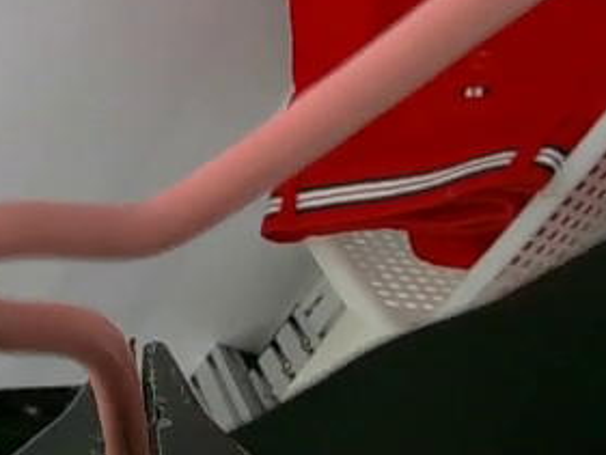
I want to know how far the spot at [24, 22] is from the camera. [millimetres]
It's roughly 569mm from the lens.
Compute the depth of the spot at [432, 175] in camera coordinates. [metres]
Somewhere near 0.498m.
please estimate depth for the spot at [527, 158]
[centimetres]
45.2cm from the camera.
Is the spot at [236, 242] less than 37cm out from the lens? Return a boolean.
false
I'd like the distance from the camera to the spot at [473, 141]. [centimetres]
Close to 50.2cm.
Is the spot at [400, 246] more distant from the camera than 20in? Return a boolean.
true
